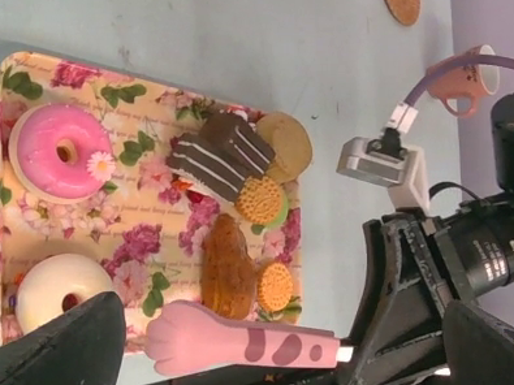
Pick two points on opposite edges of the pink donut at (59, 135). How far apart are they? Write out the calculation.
Physical span ~ 6.6 cm
Opposite edges: (60, 104), (60, 203)
Span in the image = 203 - 104 = 99 px
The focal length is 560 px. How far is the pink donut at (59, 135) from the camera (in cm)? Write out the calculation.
Distance = focal length * physical span / span in the image = 560 * 6.6 / 99 = 37.3 cm
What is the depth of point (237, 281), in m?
0.489
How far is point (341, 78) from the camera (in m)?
0.664
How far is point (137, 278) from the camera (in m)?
0.443
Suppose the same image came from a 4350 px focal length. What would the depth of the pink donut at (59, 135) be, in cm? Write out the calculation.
Distance = focal length * physical span / span in the image = 4350 * 6.6 / 99 = 290.0 cm
